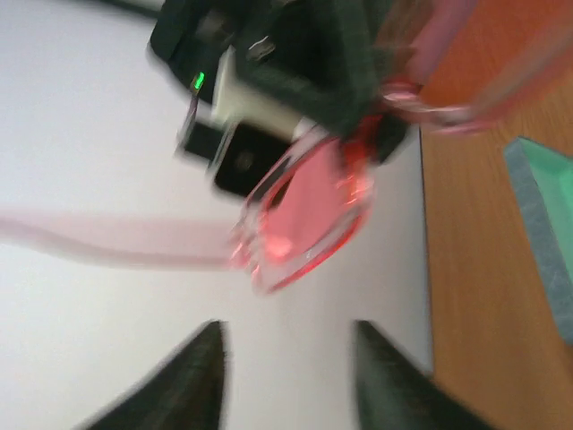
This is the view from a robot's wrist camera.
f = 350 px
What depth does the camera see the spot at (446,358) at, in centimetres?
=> It's 40.3 centimetres away.
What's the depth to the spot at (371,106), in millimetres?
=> Roughly 87 millimetres from the viewpoint.
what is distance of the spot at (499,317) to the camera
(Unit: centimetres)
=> That's 34.1 centimetres.
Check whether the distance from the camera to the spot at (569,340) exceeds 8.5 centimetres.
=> Yes
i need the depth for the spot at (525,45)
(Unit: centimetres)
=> Estimated at 40.6 centimetres.
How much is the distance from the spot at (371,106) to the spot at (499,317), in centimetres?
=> I get 34.2 centimetres.
